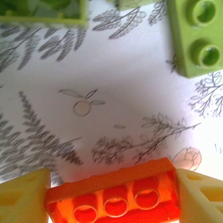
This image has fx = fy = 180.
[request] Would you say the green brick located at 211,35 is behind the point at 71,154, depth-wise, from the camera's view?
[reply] no
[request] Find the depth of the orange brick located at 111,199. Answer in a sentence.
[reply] Along the camera's viewing axis, the orange brick located at 111,199 is 8.9 cm out.
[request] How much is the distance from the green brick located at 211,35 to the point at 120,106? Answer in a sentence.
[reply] Taking depth into account, the green brick located at 211,35 and the point at 120,106 are 4.8 cm apart.
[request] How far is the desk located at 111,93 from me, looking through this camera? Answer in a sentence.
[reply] The distance between the lens and the desk located at 111,93 is 8.8 cm.
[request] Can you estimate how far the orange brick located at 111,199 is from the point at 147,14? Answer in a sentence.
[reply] A string stretched from the point at 147,14 to the orange brick located at 111,199 would measure 8.7 cm.
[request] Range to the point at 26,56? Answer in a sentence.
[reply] The point at 26,56 lies at roughly 8.1 cm from the camera.
